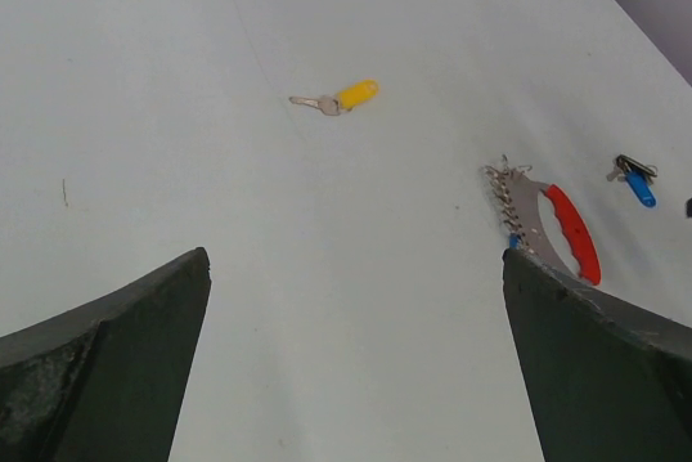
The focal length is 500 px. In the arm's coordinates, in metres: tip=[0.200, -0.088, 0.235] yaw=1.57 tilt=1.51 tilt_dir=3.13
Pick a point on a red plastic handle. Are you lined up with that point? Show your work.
Red plastic handle: pixel (574, 227)
Going straight down, the gripper lands at: (258, 427)
Gap right in the image ≈ 0.298 m
Gap up in the image ≈ 0.207 m
Image right, in the arm's axes = (cos(yaw), sin(yaw)) = (cos(1.57), sin(1.57)) = (0.001, 1.000)
Image up, in the arm's axes = (-sin(yaw), cos(yaw)) = (-1.000, 0.001)
Move = gap right × image right + gap up × image up = 0.298 × (0.001, 1.000) + 0.207 × (-1.000, 0.001) = (-0.207, 0.298) m
Target = tip + move = (0.200, -0.088) + (-0.207, 0.298) = (-0.007, 0.210) m
Length of the move = √((-0.207)² + 0.298²) = 0.363 m
Lined up (within 0.02 m)? 0.363 ≥ 0.02, so no
